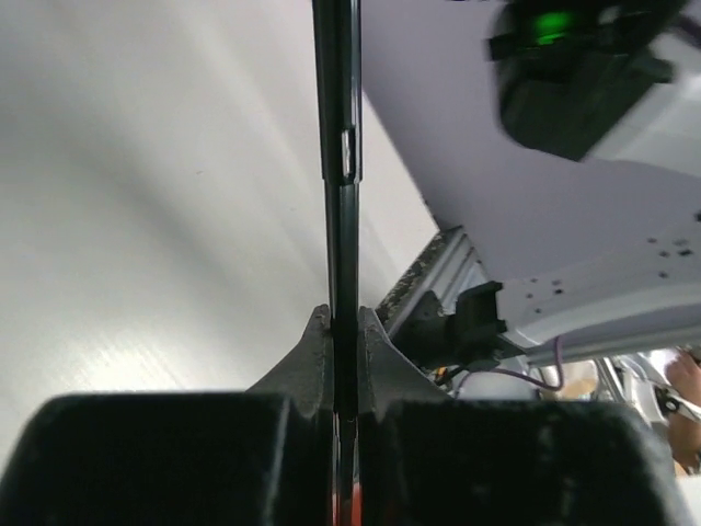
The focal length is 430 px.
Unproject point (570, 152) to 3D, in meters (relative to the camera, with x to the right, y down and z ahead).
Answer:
(0.115, -0.056, 0.227)

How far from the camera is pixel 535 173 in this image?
689mm

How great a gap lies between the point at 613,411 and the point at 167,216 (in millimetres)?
374

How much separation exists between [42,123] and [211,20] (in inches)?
9.59

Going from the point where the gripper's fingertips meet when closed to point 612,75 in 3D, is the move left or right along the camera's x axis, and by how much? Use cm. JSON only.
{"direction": "right", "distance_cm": 11.3}

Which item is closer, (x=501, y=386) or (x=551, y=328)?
(x=551, y=328)

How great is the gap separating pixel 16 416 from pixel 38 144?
185 millimetres

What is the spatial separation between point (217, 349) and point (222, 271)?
70 mm

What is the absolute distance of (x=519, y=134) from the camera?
0.22 m

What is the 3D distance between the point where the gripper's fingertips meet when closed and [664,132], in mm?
196

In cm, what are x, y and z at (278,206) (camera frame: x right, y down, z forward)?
(-8.1, -5.6, 46.2)

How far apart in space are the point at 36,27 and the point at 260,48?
0.24 m

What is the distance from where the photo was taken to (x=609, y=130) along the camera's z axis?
0.21m

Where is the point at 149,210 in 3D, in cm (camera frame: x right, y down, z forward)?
(-16.7, -3.9, 34.9)

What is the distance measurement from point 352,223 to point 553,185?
67.7cm

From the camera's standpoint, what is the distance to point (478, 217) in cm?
76.8

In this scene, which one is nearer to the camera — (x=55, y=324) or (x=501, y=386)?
(x=55, y=324)

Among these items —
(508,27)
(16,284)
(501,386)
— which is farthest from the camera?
(501,386)

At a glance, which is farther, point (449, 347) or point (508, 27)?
point (449, 347)

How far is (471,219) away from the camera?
776 mm

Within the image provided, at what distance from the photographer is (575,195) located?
67.4cm

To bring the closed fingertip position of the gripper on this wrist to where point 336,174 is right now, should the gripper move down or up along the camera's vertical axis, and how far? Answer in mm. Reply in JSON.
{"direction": "up", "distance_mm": 35}

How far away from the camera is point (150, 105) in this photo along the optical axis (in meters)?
0.38

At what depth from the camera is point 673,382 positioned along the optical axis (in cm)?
116.2

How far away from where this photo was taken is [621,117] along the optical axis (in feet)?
0.68

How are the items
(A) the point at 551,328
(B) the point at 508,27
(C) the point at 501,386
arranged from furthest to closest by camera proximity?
1. (C) the point at 501,386
2. (A) the point at 551,328
3. (B) the point at 508,27

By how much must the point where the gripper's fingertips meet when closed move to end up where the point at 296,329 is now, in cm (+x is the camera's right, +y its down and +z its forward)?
(-5.5, 5.2, 27.6)
